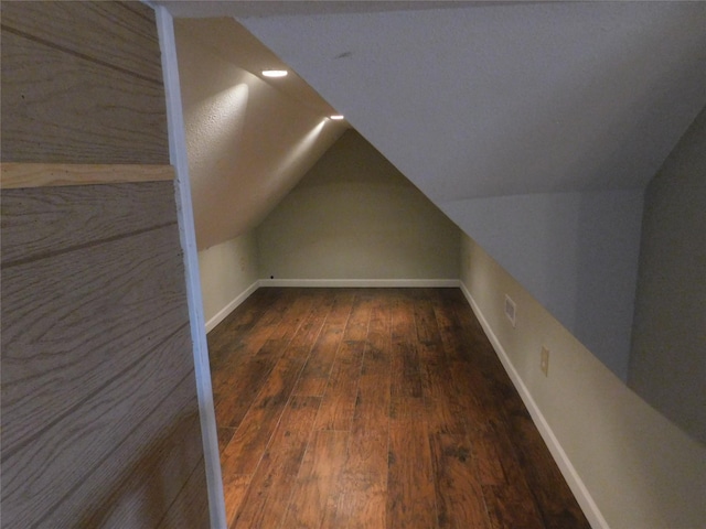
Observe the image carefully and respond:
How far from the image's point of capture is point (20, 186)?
0.46m

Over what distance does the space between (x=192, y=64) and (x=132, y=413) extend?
3.24 ft

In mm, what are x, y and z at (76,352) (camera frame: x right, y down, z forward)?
(-333, 106, 544)

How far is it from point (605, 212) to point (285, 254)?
3.85m

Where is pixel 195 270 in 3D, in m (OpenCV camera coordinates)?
(-0.29, 0.01, 0.84)

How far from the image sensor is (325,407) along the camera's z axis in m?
2.50

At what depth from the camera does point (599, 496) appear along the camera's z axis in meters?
1.60

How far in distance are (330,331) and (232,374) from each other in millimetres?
940

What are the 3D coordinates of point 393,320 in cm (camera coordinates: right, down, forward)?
(34, 47, 383)

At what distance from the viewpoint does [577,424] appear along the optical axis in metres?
1.79

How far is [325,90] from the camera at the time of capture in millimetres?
918

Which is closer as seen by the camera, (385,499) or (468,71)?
(468,71)

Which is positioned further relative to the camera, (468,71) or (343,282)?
(343,282)

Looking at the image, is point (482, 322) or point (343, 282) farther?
point (343, 282)

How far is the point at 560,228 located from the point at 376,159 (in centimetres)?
341

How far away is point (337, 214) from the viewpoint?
473 cm

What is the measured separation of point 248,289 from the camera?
459cm

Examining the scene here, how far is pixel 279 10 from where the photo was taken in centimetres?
74

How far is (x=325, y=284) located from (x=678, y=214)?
398 centimetres

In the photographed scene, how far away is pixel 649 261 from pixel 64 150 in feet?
4.35

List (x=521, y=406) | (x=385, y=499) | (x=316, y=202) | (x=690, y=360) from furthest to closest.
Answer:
(x=316, y=202) > (x=521, y=406) > (x=385, y=499) > (x=690, y=360)

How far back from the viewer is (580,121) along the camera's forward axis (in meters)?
1.00

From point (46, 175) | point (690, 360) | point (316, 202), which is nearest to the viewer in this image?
point (46, 175)
